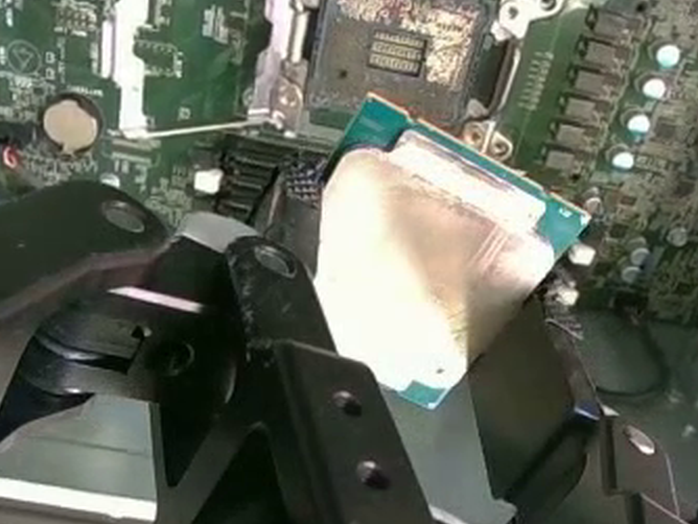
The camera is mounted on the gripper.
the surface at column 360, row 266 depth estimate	0.15 metres
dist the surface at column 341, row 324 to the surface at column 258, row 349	0.06 metres
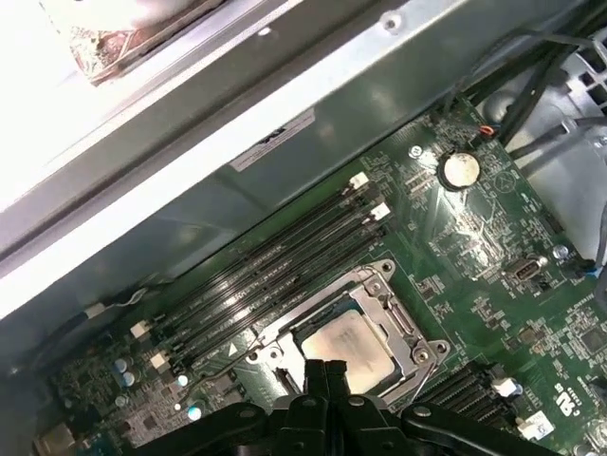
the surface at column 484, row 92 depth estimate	0.23 metres
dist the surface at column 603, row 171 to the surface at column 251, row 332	0.23 metres
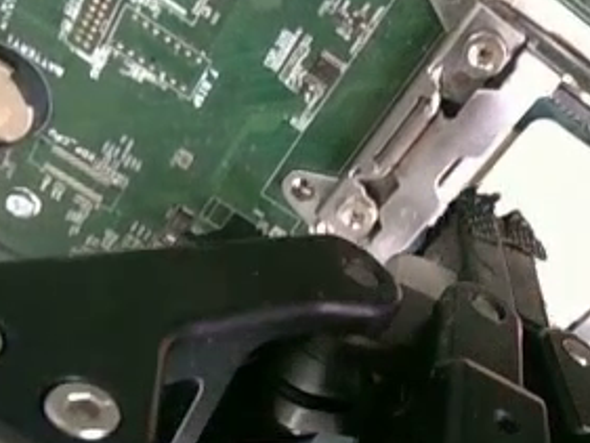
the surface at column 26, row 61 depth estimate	0.19 metres
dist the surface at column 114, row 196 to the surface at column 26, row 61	0.03 metres
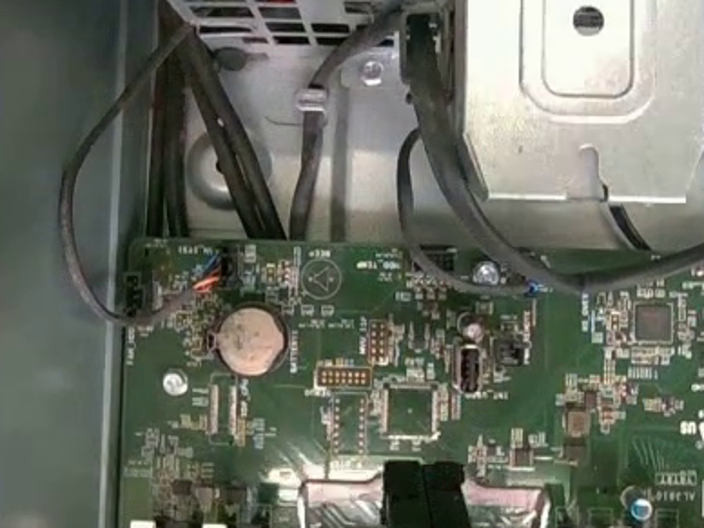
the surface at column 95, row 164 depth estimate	0.20 metres
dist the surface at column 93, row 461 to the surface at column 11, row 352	0.06 metres
